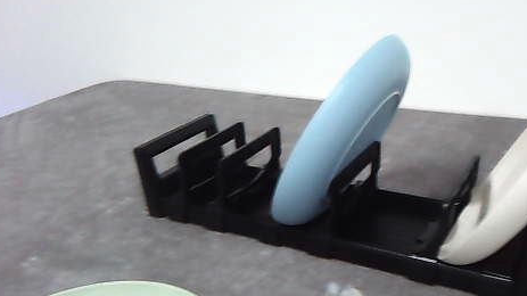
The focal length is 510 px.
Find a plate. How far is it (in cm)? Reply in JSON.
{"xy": [353, 118], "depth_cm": 38.8}
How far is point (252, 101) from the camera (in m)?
0.888
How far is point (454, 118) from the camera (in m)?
0.767
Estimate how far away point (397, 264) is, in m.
0.443
